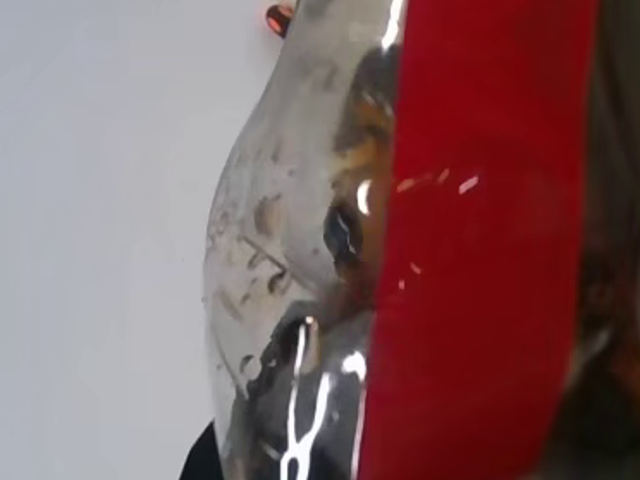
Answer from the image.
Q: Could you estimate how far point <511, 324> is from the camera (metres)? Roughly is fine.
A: Point <511, 324> sits about 0.06 metres away.
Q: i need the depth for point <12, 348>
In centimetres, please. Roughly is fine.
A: Estimated at 45 centimetres.
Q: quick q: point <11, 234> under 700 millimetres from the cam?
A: yes
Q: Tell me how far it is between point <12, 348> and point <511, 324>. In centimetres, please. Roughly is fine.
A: approx 44 centimetres
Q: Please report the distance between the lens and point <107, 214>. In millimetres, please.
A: It's about 504 millimetres away.
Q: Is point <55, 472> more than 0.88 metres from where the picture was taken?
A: no
